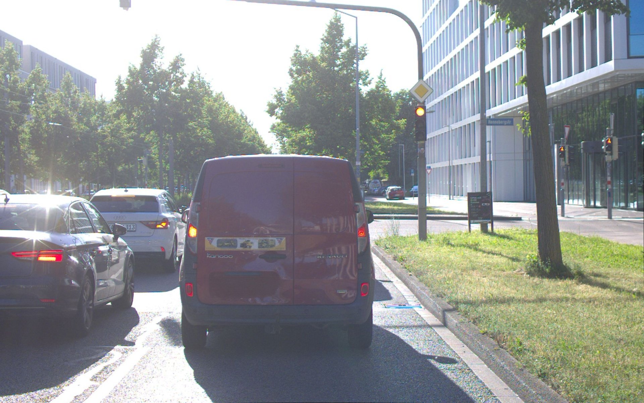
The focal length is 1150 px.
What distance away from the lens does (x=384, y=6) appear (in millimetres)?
26721

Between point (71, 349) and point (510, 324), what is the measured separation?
13.7ft

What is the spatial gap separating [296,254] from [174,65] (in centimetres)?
6348

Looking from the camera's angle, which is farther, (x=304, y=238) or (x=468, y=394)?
(x=304, y=238)

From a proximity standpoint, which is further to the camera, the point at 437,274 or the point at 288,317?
the point at 437,274

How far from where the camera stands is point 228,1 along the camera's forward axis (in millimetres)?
26662

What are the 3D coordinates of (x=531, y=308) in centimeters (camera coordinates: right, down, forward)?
(230, 120, 1251)

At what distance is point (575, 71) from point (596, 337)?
54.4 m

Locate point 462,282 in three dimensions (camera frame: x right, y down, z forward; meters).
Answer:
(1.93, 1.14, 15.56)

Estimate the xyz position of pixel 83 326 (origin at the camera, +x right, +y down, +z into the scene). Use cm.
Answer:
(-226, 123, 1102)

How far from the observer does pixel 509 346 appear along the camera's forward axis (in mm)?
10001

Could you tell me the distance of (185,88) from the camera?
234 feet

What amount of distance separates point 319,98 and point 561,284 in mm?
54263

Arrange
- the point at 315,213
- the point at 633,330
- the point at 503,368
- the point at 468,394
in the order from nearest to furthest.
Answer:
the point at 468,394, the point at 503,368, the point at 315,213, the point at 633,330

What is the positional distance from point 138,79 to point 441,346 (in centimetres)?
6353

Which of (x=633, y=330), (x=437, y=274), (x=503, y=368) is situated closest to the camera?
(x=503, y=368)

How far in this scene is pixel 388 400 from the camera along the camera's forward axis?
26.7 ft

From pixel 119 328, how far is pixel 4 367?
2694mm

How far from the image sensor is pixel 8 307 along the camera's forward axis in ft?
34.1

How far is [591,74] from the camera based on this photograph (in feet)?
193

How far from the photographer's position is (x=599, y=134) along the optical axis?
6669 centimetres

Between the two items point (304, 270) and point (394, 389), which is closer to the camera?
point (394, 389)

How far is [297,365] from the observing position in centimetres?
966
